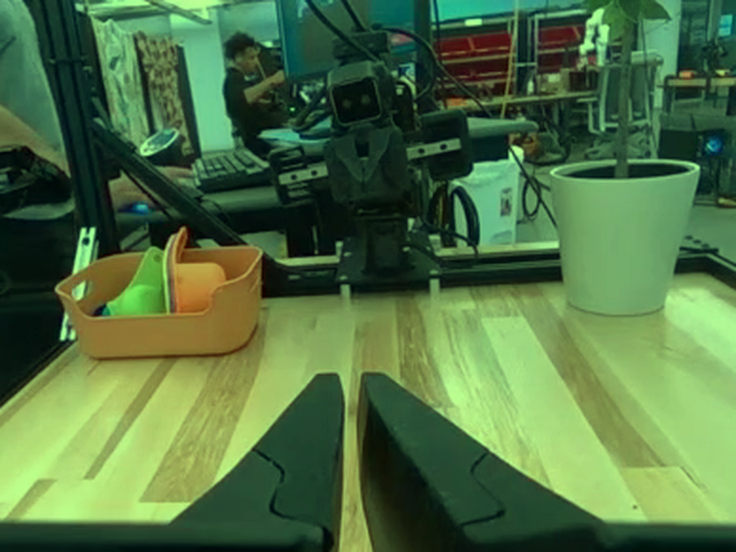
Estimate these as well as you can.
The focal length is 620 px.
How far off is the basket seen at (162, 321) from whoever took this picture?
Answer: 0.588 m
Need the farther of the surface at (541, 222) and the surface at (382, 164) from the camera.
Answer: The surface at (541, 222)
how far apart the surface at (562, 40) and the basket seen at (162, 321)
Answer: 5.830 m
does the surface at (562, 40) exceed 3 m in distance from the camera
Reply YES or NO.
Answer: YES
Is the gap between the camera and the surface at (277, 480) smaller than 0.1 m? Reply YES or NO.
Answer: YES
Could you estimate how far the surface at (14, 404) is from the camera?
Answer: 0.526 m
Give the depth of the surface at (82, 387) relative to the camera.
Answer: 0.551 m
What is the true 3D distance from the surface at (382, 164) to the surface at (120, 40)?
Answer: 5.347 m
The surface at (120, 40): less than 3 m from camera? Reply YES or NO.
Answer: NO
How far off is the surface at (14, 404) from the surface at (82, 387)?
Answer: 0.061 m
